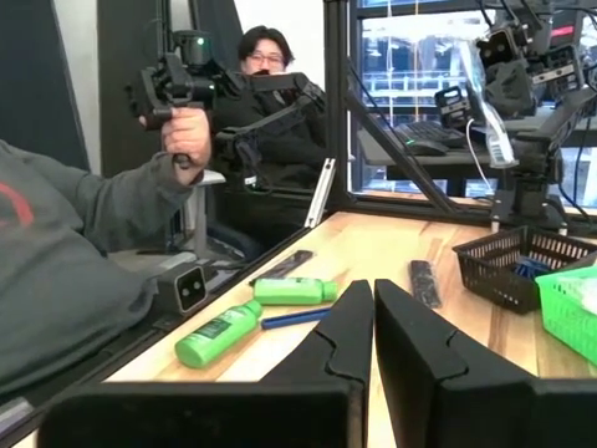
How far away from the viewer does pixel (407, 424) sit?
0.073 metres
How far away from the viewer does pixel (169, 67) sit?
0.561 metres
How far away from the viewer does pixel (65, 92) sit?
2.276 metres
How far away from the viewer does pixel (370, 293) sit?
0.093 metres
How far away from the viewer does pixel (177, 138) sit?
0.593 metres
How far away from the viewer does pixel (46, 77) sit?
2.195 metres
